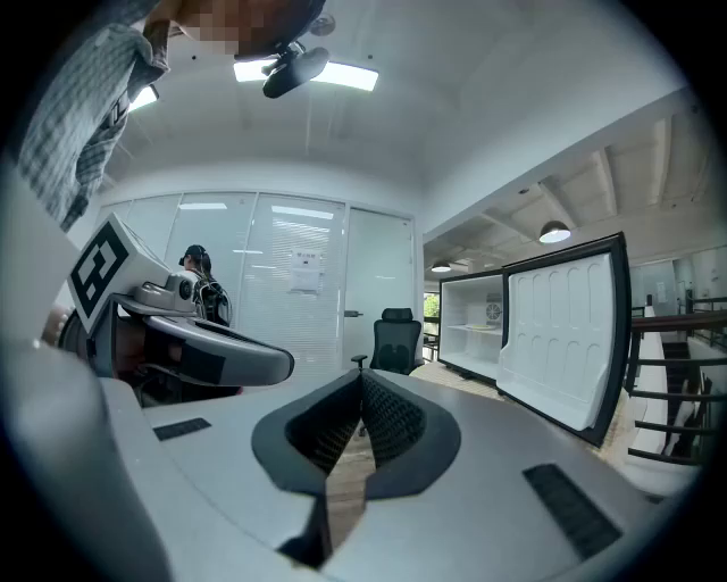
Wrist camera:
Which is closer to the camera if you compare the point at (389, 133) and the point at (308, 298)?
the point at (308, 298)
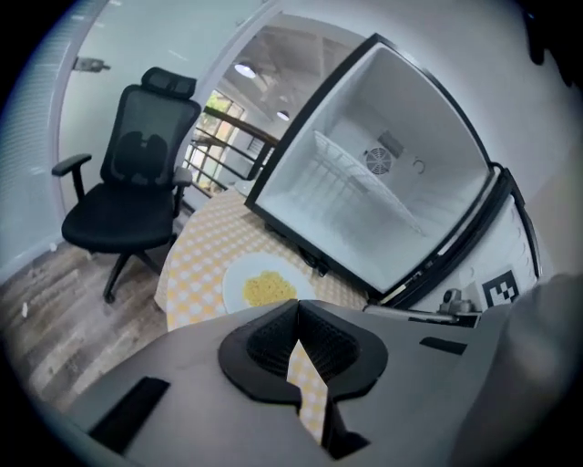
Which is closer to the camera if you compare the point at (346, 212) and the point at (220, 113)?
the point at (346, 212)
